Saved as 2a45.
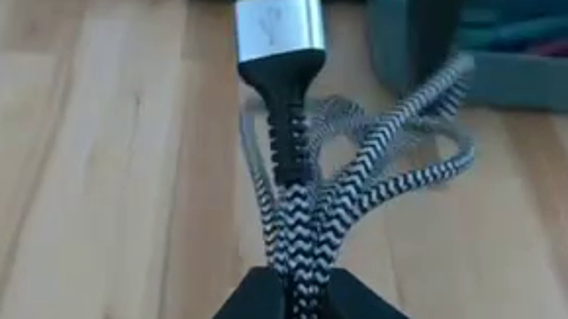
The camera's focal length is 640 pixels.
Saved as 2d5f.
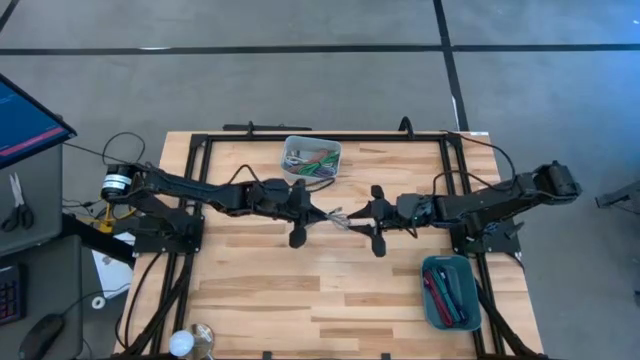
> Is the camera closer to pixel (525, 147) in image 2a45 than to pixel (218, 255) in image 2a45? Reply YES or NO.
NO
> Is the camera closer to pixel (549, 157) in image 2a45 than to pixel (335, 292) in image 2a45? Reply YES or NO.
NO
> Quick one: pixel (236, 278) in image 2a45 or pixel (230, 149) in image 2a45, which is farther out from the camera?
pixel (230, 149) in image 2a45
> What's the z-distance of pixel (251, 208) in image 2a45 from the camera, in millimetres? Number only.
366
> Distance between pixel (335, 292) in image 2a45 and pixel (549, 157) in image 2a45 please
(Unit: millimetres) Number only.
378
